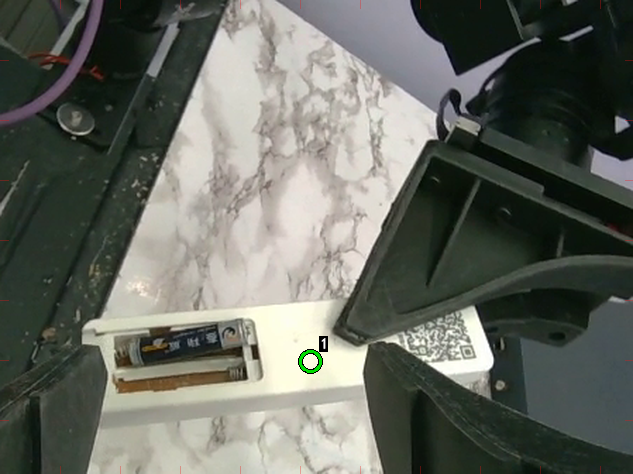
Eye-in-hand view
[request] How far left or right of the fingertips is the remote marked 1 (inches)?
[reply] 1.0 in right
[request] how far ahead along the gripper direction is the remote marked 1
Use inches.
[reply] 1.0 in
